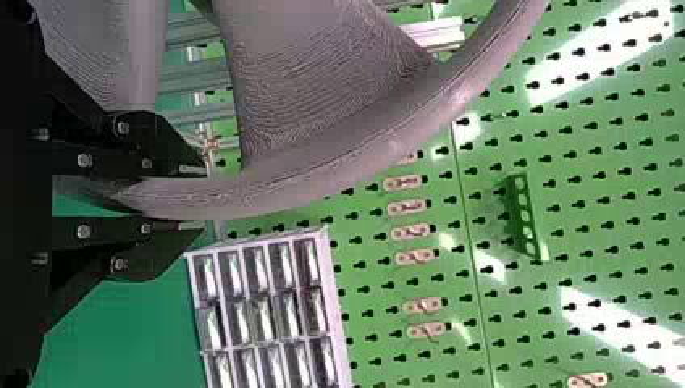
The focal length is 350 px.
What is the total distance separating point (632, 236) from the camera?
2.232 feet

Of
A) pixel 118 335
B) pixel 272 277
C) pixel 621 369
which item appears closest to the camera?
pixel 118 335

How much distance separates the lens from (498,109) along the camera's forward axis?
69.1 cm

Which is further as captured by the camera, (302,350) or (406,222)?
(406,222)

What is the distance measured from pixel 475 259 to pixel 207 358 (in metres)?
0.52

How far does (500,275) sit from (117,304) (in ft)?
2.11

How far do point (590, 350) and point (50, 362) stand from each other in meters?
0.85

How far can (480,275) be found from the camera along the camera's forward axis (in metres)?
0.69

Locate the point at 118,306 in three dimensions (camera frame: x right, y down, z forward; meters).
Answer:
(-0.266, 0.129, 0.408)

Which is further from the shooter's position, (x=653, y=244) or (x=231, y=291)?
(x=653, y=244)

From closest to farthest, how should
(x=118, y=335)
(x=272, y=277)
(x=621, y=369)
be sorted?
(x=118, y=335), (x=272, y=277), (x=621, y=369)

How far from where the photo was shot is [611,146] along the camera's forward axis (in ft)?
2.24

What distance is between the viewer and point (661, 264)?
0.68 meters

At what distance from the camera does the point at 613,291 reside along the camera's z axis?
0.68 m

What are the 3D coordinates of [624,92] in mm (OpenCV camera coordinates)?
(553, -206, 681)

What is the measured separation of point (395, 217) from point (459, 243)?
13.8 cm

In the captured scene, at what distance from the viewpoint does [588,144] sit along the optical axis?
684 mm

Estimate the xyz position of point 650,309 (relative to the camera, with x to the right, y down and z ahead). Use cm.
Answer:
(60.0, 22.1, 67.7)

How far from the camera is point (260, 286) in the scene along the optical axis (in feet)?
1.82

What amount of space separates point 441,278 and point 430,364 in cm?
17.2

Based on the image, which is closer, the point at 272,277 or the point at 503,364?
the point at 272,277

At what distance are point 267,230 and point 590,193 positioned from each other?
25.53 inches

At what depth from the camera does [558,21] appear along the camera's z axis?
68.6 centimetres
